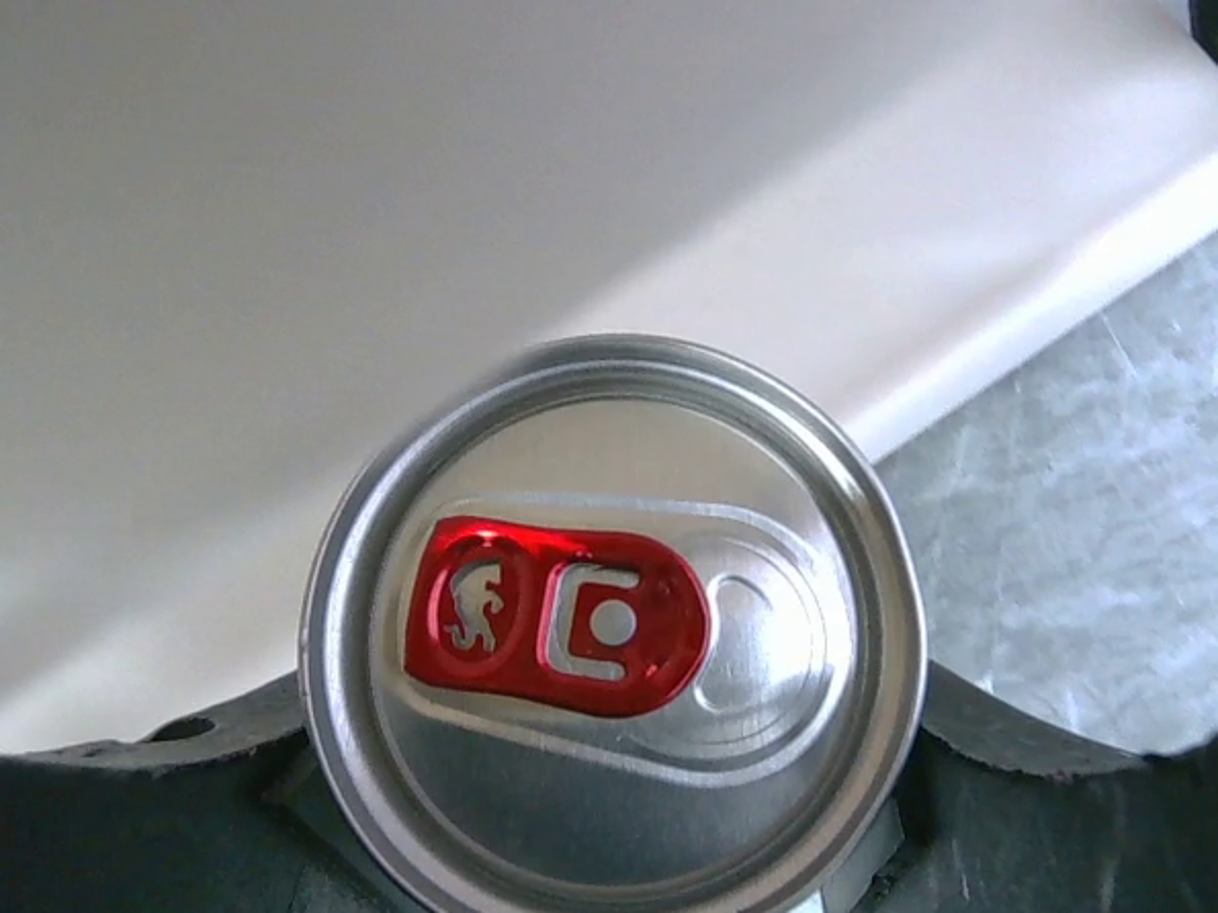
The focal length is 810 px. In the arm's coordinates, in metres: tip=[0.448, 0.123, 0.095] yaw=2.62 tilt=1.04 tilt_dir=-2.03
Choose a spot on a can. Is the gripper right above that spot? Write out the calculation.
Can: at (611, 629)
Going straight down, the gripper lands at: (642, 586)
Gap right in the image ~ 0.008 m, ignoring height (the point only appears left of the landing spot because of the viewpoint)
Gap up in the image ~ -0.007 m
Image right, in the arm's axes = (cos(yaw), sin(yaw)) = (cos(2.62), sin(2.62)) = (-0.867, 0.498)
Image up, in the arm's axes = (-sin(yaw), cos(yaw)) = (-0.498, -0.867)
Move = gap right * image right + gap up * image up = 0.008 * (-0.867, 0.498) + (-0.007) * (-0.498, -0.867) = (-0.003, 0.010) m
Goal = tip + move = (0.448, 0.123) + (-0.003, 0.010) = (0.445, 0.133) m
Length of the move = sqrt((-0.003)**2 + 0.010**2) = 0.010 m
Lined up (within 0.02 m)? 0.010 < 0.02, so yes
